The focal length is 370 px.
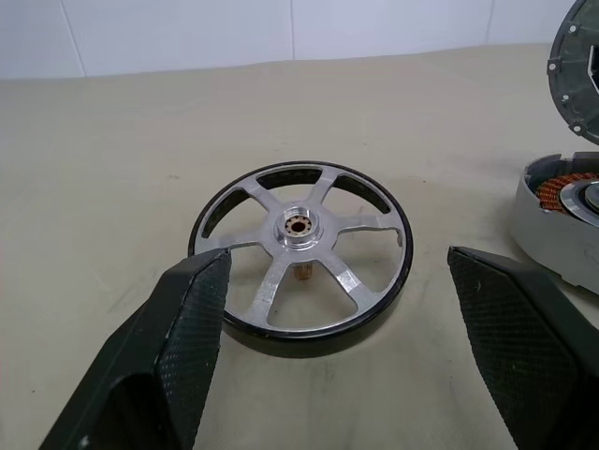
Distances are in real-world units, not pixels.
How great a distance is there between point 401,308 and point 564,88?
14.7cm

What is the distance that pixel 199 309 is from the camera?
0.076m

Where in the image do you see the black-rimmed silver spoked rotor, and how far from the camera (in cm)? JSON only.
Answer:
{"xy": [301, 251], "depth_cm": 13.1}

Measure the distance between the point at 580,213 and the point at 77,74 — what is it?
701mm

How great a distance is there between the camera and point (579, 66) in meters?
0.177

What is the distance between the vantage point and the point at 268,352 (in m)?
0.122

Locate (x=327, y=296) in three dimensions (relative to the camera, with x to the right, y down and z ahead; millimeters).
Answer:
(10, 26, 147)

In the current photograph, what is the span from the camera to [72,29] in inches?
22.15

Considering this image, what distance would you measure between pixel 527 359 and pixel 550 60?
18.0 centimetres

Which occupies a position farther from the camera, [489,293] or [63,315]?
[63,315]

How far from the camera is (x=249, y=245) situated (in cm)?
13.5

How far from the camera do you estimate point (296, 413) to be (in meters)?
0.107

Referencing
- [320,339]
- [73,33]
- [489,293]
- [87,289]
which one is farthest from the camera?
[73,33]

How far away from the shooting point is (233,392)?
4.47 inches

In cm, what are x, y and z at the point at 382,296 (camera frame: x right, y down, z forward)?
(2.7, 2.2, 12.2)

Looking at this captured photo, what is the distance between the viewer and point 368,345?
0.126 meters

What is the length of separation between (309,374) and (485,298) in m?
0.061

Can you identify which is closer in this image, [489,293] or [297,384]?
[489,293]
